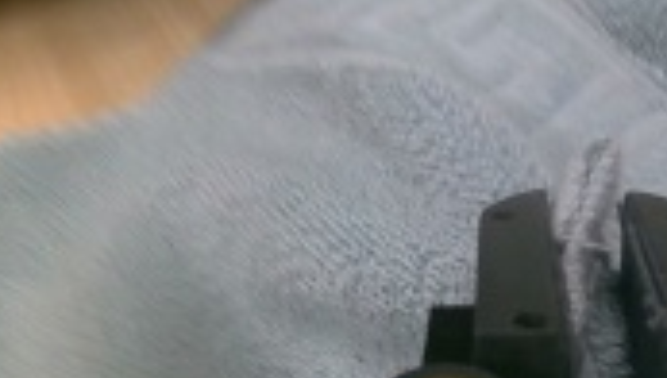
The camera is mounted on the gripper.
please estimate depth for the point at <653, 63>
Roughly is fine. Reply in plain English.
The depth is 0.18m.

From this vantage point, how far off is the point at <526, 287>? Roughly is fine. Reply in plain English.
Roughly 0.09m.

Taking the point at <225, 356> as the closer one, how much farther is the point at <163, 136>? Roughly is fine. Reply in plain English.
Looks like 0.05m.

Tell me the distance between the camera and the point at <514, 214>. Roughly is fine. Reply in plain English.
0.11m from the camera.

